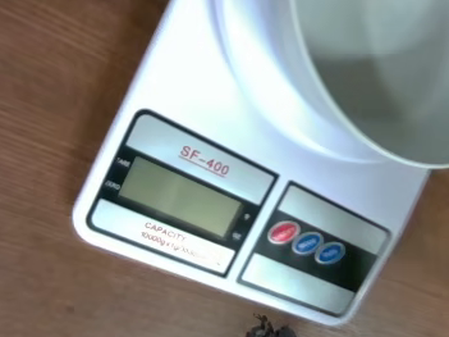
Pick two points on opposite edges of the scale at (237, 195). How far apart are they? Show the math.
Actual span ≈ 15.5 cm
Edges: (132, 83), (410, 214)
Span in the image = √((410 - 132)² + (214 - 83)²) = 307 px
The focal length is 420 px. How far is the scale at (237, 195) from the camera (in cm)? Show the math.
Depth = focal length × actual span / span in the image = 420 × 15.5 / 307 = 21.2 cm
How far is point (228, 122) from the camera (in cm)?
18.4
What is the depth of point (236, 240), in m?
0.199
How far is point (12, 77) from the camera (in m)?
0.170
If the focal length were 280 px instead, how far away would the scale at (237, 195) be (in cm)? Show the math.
Depth = focal length × actual span / span in the image = 280 × 15.5 / 307 = 14.1 cm
